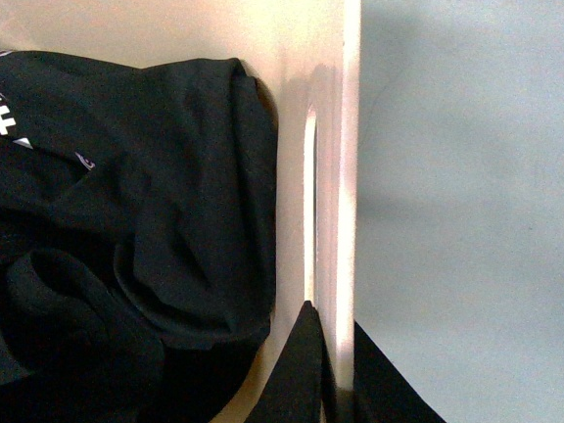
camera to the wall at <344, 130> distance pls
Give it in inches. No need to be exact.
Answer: Somewhere near 3 in.
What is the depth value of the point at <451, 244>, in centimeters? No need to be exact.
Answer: It's about 32 cm away.
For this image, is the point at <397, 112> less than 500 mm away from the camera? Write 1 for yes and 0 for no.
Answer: 1
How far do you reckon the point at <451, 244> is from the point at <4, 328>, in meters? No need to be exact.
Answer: They're about 0.31 m apart.
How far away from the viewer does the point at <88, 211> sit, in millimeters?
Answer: I'd estimate 236 mm.
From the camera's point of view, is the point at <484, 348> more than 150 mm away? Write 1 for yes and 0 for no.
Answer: 1
